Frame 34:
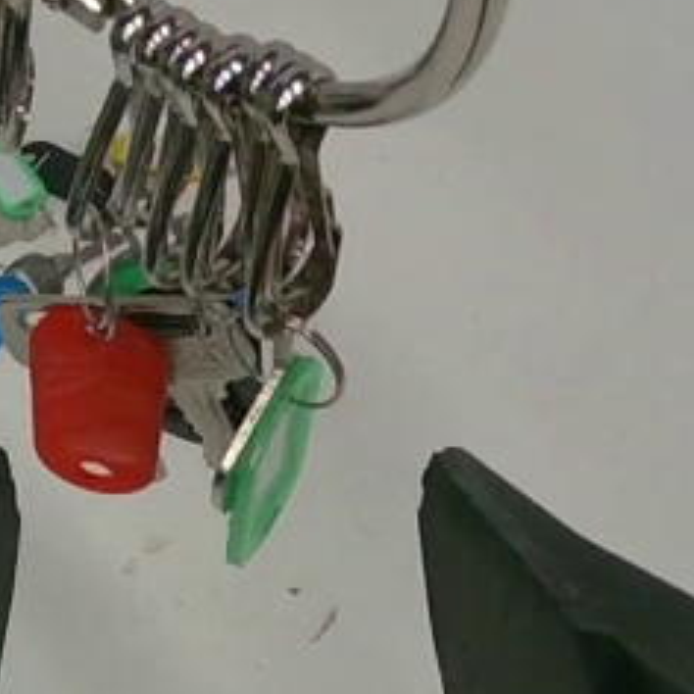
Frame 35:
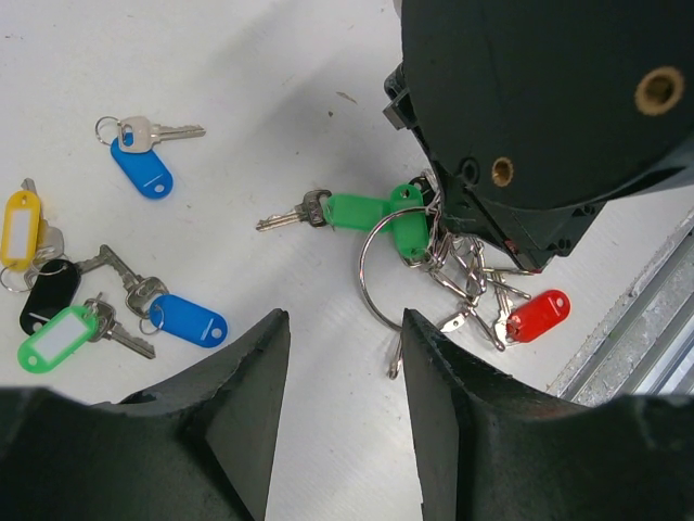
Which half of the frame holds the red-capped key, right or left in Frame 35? right
